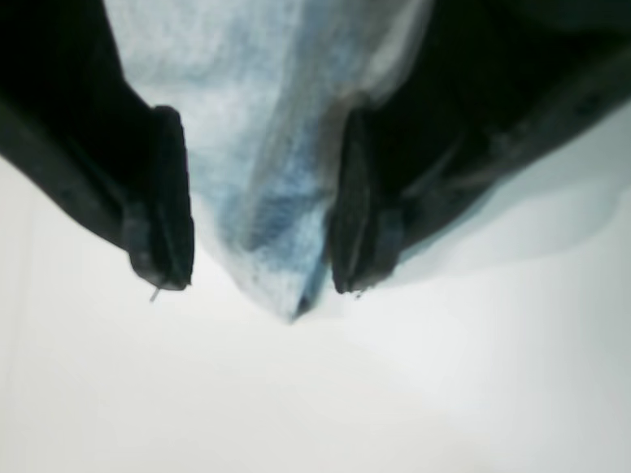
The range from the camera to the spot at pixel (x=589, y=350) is 3.6 in.
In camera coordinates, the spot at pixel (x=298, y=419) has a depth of 4.9 in.
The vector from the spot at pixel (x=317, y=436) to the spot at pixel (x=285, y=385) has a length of 0.6 in.
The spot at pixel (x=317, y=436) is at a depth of 4.8 in.
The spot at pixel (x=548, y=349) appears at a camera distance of 3.7 in.
